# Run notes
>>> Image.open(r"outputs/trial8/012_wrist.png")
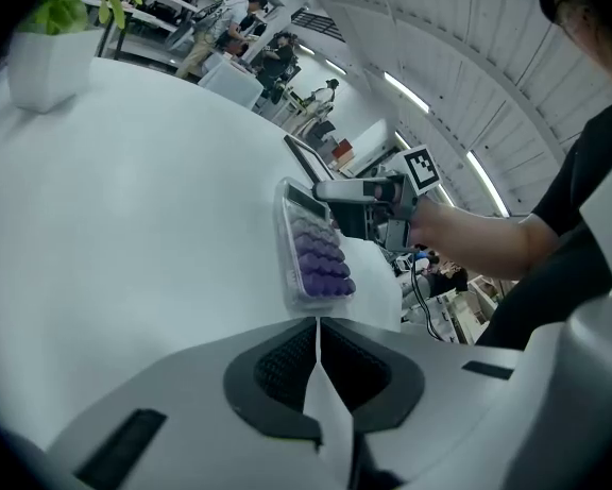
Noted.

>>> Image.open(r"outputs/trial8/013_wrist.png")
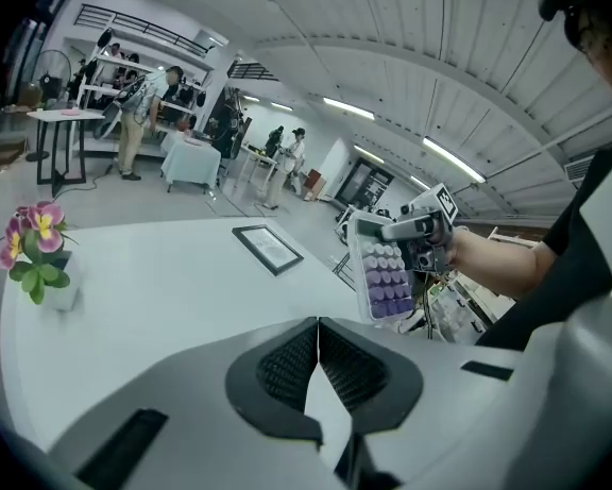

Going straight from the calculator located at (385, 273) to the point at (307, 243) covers 246 centimetres.
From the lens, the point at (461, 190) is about 301 centimetres away.
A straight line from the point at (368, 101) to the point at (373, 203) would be 278 centimetres long.
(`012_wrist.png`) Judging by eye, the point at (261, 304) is 12 centimetres from the camera.
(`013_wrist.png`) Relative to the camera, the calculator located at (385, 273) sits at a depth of 19 centimetres.
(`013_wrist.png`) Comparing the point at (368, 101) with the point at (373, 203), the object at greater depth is the point at (373, 203).
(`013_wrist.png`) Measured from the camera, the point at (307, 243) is 265 centimetres away.
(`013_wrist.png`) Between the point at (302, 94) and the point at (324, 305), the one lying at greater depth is the point at (302, 94).
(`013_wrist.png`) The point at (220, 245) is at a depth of 41 centimetres.
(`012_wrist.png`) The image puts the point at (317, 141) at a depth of 436 centimetres.
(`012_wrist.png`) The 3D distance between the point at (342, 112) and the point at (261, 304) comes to 570 centimetres.
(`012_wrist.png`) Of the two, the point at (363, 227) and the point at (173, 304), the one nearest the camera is the point at (173, 304).
